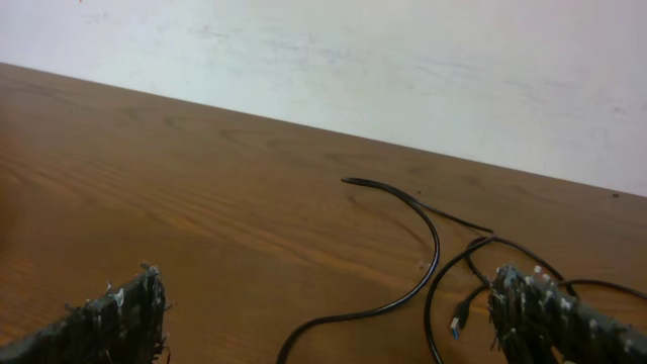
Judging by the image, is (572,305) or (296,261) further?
(296,261)

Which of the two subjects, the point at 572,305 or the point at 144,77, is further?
the point at 144,77

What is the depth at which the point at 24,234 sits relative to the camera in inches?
12.53

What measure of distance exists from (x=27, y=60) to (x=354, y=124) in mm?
761

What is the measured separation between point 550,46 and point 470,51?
0.352 feet

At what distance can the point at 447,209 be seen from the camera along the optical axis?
43.9 centimetres

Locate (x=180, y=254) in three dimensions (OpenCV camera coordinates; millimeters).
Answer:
(-137, 72, 320)

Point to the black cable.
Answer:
(437, 254)

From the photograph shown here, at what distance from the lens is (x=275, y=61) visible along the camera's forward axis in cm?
58.9

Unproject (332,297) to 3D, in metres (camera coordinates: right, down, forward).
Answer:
(0.010, 0.106, 0.297)

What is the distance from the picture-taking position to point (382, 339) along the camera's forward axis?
0.267m

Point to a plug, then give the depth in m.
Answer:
(457,326), 0.284 m

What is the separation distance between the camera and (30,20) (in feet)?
2.263

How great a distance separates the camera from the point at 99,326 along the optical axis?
72 millimetres

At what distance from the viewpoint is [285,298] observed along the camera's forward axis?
11.43 inches

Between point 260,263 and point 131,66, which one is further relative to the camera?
point 131,66

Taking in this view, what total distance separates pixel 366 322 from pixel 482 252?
0.581 ft

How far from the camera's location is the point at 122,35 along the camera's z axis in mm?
648

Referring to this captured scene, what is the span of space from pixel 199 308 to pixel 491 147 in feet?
1.675
